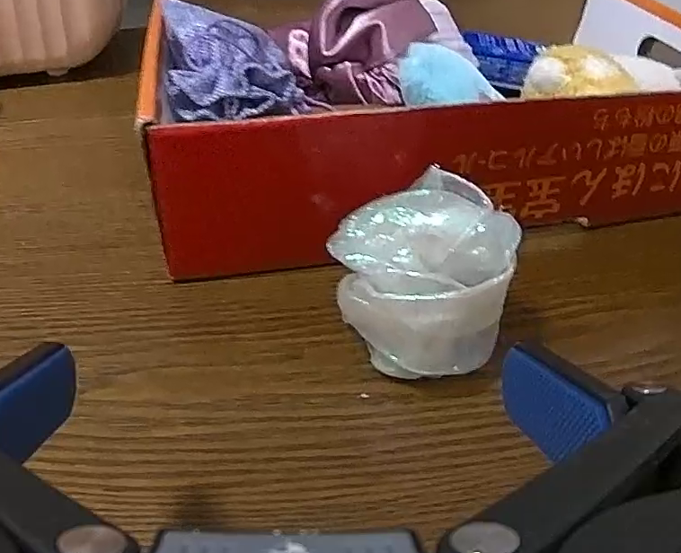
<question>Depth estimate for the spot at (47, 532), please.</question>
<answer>Estimated at 63 mm.</answer>
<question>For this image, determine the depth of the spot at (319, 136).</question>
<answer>I'd say 239 mm.</answer>
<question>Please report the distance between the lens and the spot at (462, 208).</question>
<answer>That's 212 mm.</answer>
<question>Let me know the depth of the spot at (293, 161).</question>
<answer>The camera is 244 mm from the spot at (293, 161).</answer>
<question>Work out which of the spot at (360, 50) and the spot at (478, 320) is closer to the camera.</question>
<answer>The spot at (478, 320).</answer>
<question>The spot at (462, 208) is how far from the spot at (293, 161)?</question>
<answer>Approximately 68 mm.</answer>
